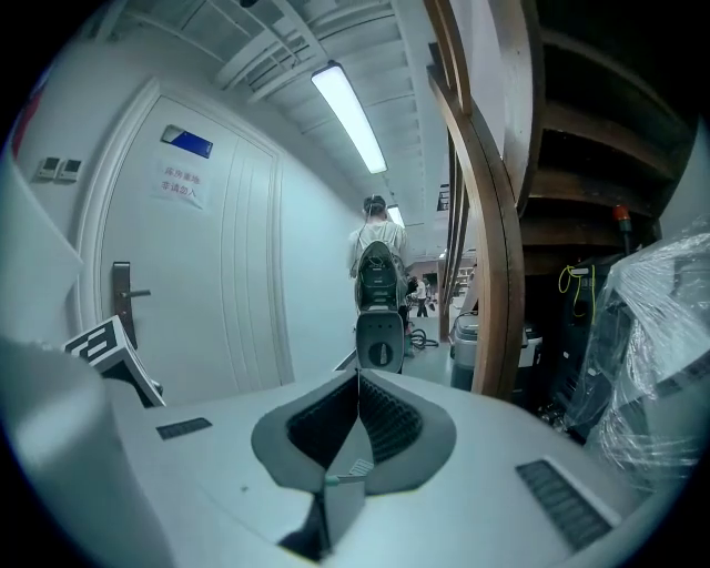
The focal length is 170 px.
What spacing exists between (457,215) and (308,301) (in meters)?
1.702

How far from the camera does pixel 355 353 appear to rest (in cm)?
263.8

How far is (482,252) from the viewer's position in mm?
701

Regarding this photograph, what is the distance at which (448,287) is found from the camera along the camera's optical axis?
2366 mm

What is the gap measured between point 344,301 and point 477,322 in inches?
66.83

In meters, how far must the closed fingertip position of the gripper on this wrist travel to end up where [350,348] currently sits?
2.558

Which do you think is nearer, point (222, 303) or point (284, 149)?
point (222, 303)

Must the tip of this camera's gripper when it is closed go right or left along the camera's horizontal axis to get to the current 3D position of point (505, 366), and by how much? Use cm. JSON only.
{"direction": "right", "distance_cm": 71.1}

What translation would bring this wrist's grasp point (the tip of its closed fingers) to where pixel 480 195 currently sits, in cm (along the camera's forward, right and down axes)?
(51.9, 58.1, -47.9)

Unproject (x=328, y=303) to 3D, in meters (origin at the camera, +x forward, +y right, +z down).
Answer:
(1.997, -0.358, 0.206)

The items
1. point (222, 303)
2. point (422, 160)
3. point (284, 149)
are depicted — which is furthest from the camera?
point (422, 160)

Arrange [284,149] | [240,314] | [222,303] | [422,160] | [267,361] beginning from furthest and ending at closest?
[422,160] > [284,149] > [267,361] > [240,314] > [222,303]

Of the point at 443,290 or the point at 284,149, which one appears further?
the point at 443,290

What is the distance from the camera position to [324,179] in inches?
77.90

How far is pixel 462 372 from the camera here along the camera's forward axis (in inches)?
41.90

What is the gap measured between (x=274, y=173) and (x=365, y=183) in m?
1.998

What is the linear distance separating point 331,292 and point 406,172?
93.00 inches

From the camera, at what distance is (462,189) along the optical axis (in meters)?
1.134

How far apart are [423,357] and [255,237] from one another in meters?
2.655

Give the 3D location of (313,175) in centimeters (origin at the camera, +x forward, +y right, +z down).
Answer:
(174.9, -53.9, -132.3)

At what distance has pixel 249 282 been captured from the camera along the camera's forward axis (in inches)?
40.83

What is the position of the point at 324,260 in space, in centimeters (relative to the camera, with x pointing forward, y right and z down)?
(195.4, -40.6, -31.4)

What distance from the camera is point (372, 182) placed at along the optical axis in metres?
2.753

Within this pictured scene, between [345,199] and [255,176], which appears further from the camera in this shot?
[345,199]

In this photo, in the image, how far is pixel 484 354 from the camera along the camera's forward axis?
68.3 cm

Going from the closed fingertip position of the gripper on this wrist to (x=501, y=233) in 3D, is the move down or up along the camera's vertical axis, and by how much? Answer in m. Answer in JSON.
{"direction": "up", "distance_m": 0.293}

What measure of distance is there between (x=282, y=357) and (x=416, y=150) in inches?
117.88
